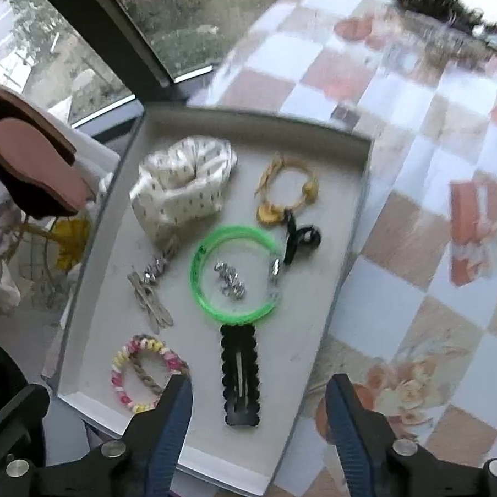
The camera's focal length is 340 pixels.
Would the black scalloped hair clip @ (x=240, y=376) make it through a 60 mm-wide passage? Yes.
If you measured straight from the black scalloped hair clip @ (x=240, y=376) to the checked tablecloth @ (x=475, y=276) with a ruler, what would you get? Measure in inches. Around 8.3 in.
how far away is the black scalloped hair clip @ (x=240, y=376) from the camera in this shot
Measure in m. Around 0.261 m.
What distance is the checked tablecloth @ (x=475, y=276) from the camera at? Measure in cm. Around 23.9 cm.
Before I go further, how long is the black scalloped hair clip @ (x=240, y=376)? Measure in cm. Around 8.2 cm.
